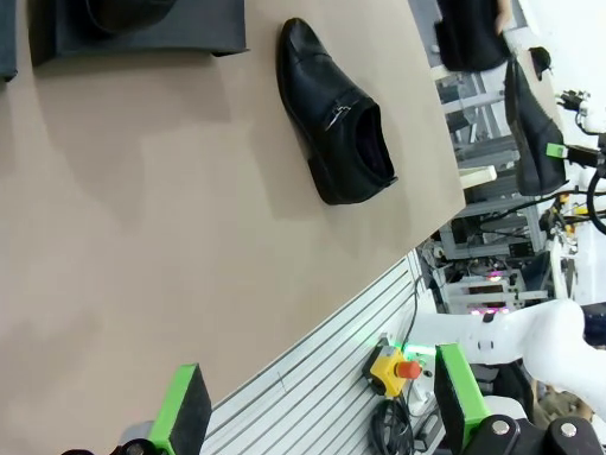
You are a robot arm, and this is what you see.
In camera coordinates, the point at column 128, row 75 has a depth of 0.39 meters.
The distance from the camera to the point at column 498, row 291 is 2.59 meters.
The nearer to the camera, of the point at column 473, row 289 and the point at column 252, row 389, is the point at column 252, row 389.
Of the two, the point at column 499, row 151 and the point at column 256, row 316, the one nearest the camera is the point at column 256, row 316.
